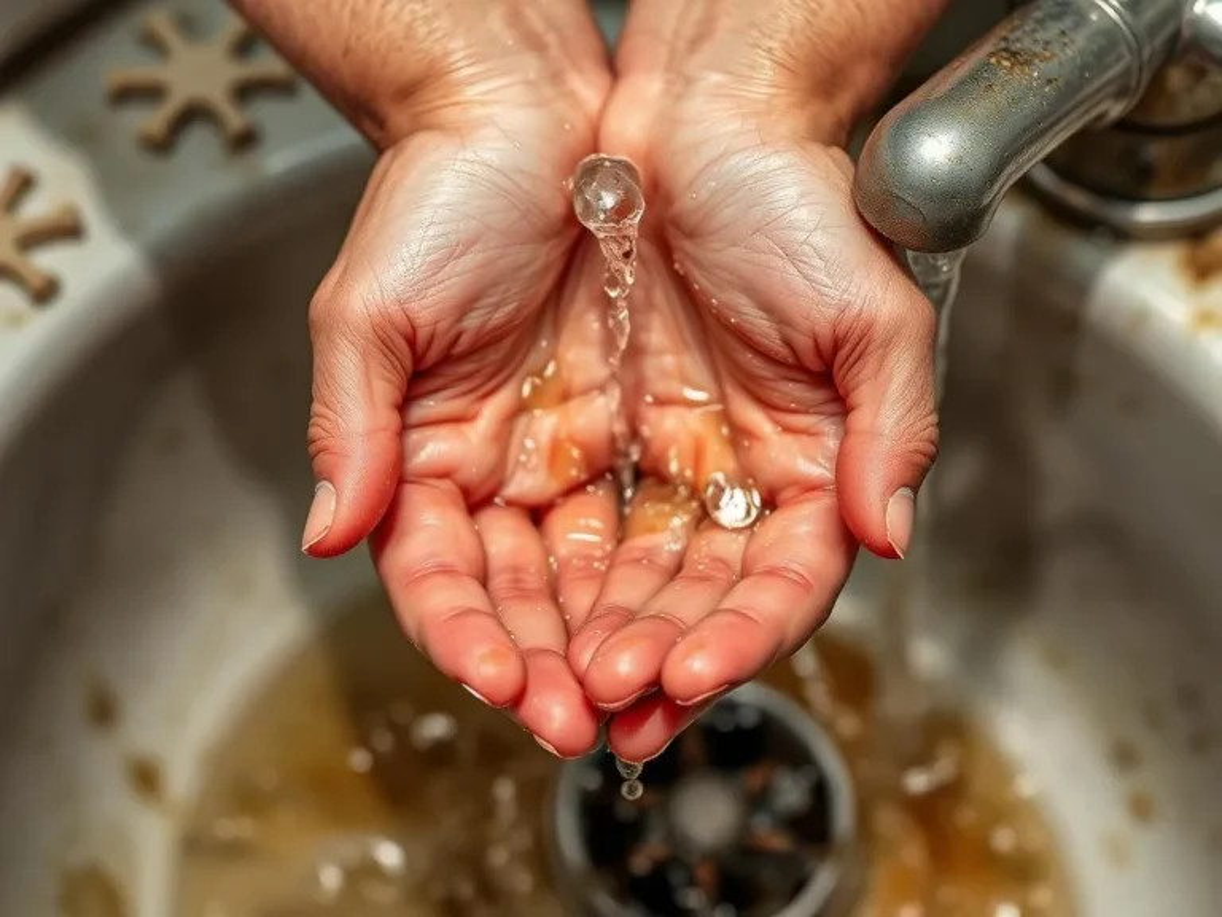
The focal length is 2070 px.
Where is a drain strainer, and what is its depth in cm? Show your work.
Position in the image: (713, 822)
Endpoints: (551, 850), (850, 796)
Size in pixels = sqrt((850 - 551)**2 + (850 - 796)**2) = 304 px
Physical size ~ 8.3 cm
Depth = focal length * physical size / size in pixels = 2070 * 8.3 / 304 = 56.5 cm
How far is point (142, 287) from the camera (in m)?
0.541
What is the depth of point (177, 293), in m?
0.550
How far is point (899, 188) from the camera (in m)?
0.435
